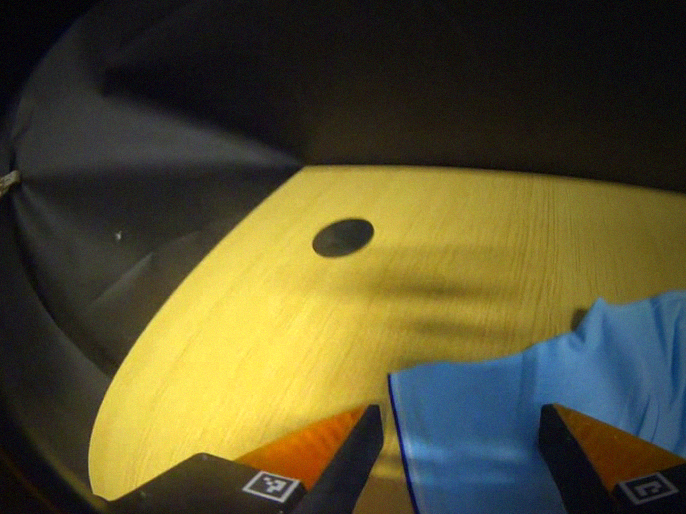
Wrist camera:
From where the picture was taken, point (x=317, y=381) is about eighteen centimetres away.
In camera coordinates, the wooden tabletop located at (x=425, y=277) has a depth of twenty-one centimetres.
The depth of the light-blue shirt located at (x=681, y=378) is nine centimetres.
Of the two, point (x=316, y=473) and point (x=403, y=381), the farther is point (x=403, y=381).
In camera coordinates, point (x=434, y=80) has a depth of twenty-one centimetres.
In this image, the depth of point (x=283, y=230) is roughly thirty centimetres.
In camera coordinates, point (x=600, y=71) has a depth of fourteen centimetres.
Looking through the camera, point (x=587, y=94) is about sixteen centimetres away.
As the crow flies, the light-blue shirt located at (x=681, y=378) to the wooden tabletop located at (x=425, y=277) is seventeen centimetres.
